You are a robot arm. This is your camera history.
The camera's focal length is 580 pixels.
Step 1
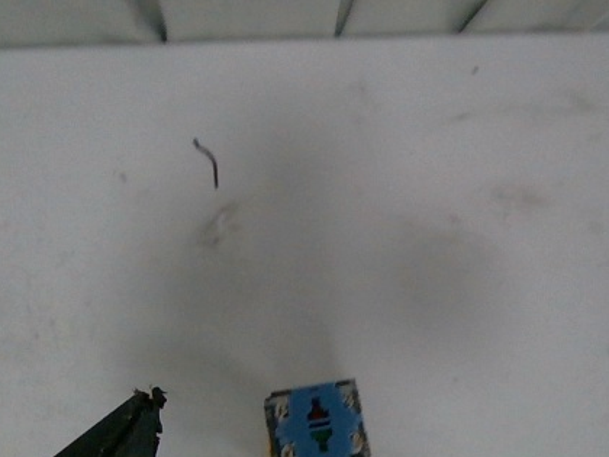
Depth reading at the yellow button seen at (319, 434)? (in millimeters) 202
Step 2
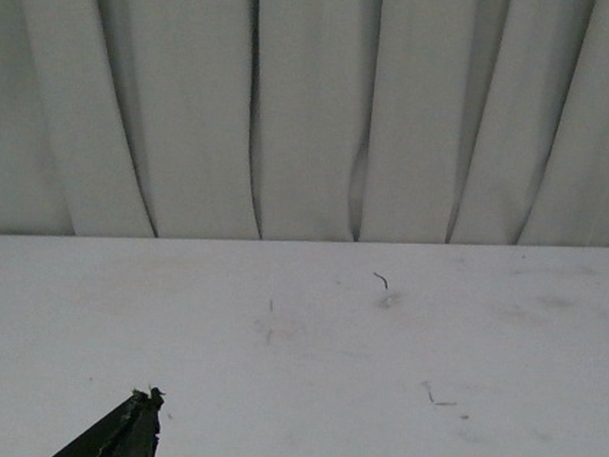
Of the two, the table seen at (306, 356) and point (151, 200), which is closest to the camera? table seen at (306, 356)
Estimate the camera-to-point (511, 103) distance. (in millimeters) 595
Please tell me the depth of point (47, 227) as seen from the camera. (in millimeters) 706
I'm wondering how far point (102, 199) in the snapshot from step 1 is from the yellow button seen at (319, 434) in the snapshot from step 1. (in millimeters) 192
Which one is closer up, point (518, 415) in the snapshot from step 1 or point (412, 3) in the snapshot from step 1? point (518, 415) in the snapshot from step 1
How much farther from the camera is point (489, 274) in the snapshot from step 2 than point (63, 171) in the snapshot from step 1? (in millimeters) 305
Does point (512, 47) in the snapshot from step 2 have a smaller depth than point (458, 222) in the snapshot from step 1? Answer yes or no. No.
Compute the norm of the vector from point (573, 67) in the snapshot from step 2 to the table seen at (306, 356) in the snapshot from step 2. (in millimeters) 396
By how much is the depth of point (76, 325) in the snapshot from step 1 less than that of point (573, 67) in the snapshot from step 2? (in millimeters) 294
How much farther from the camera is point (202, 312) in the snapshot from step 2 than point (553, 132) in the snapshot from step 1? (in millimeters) 204
